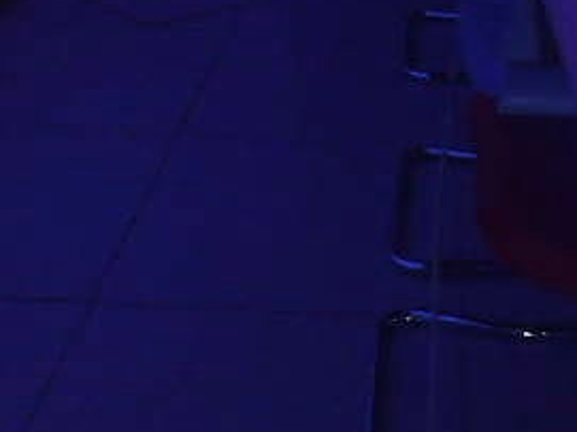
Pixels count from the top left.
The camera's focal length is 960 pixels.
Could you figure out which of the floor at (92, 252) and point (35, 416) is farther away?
floor at (92, 252)

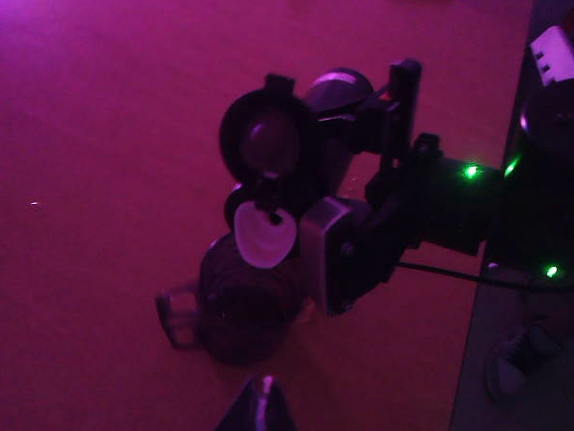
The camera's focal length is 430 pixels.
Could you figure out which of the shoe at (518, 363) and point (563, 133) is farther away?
shoe at (518, 363)

